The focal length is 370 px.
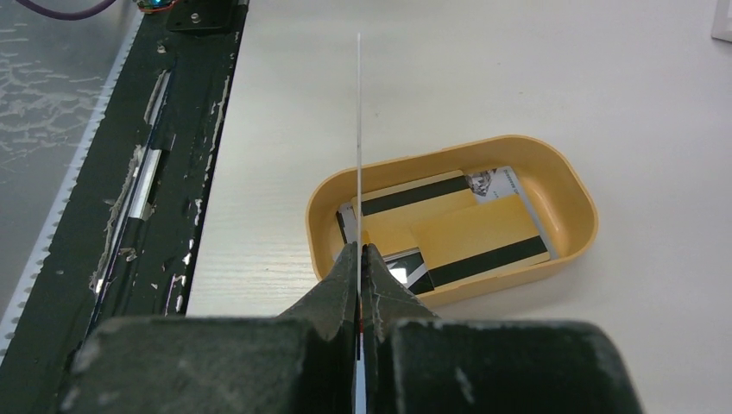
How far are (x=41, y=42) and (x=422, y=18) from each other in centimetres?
42.1

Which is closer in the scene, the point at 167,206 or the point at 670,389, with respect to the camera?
the point at 670,389

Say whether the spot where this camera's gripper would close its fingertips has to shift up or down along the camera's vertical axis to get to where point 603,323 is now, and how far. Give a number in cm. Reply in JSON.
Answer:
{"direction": "down", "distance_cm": 6.1}

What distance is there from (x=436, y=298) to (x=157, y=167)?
25.9cm

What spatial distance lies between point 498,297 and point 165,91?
0.356 meters

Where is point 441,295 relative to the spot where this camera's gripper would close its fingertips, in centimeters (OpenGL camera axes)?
(5.1, -3.9, -8.9)

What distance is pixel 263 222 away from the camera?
0.972 feet

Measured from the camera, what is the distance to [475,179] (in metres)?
0.294

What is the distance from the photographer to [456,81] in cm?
36.2

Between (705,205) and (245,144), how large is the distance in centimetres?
38.0

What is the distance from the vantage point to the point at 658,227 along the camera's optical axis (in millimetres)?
281

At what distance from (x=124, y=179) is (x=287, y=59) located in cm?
19.4

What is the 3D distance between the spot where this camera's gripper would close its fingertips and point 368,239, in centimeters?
12.3

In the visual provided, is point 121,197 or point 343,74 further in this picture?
point 343,74

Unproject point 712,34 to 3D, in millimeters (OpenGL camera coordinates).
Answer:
(352, 176, -376)

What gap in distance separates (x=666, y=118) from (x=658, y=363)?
0.219 metres

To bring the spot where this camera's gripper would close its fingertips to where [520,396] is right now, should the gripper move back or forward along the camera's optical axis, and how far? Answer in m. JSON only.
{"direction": "back", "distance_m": 0.120}

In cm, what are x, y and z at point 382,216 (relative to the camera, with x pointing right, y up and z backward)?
(1.4, -0.6, -28.0)

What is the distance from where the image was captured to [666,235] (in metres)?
0.278

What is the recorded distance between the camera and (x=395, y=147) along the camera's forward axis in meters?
0.326

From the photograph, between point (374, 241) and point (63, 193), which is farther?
point (63, 193)

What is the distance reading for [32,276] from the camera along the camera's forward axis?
0.279 metres

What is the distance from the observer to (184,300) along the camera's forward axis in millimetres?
268

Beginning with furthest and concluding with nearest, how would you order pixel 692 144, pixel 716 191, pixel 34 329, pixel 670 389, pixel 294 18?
pixel 294 18 > pixel 692 144 > pixel 716 191 > pixel 34 329 > pixel 670 389

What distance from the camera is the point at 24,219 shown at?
303 mm

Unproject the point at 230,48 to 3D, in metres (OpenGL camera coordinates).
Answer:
(-0.143, 0.170, -0.396)

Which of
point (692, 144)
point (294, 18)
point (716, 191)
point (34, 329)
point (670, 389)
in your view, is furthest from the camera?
point (294, 18)
